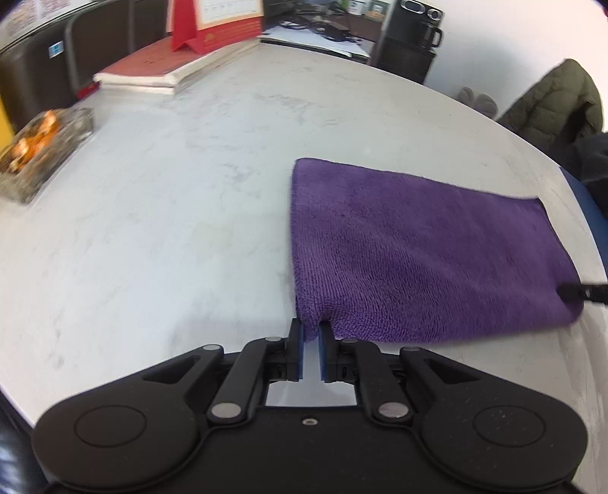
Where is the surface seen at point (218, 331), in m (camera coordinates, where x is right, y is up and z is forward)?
(-0.059, -0.048, 0.173)

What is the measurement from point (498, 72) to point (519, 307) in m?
1.978

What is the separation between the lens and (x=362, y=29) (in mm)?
888

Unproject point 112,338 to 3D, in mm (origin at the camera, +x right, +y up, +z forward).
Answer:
(-134, -55, 154)

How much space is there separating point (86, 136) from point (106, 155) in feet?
0.242

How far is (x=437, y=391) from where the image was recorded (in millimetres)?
66

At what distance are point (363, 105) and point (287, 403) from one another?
38.6 cm

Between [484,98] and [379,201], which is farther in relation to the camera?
[484,98]

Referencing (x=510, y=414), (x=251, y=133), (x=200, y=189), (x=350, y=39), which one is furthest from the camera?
(x=350, y=39)

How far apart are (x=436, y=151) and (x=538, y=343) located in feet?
0.885

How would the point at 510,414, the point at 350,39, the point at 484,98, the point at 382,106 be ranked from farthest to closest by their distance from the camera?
the point at 484,98 → the point at 350,39 → the point at 382,106 → the point at 510,414

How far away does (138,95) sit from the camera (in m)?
0.318

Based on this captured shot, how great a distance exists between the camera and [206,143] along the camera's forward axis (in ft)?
0.885

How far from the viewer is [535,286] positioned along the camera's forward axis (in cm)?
22.5

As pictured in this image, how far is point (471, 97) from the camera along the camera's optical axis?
150.8cm

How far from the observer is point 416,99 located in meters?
0.435

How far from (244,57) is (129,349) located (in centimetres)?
50.9

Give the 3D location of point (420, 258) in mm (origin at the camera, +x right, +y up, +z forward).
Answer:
(88, -2, 218)

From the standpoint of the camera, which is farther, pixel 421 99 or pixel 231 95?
pixel 421 99

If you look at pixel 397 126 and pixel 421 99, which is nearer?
pixel 397 126

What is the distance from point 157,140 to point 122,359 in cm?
23.1

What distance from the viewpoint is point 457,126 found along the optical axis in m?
0.409

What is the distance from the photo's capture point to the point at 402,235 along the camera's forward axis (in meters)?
0.228
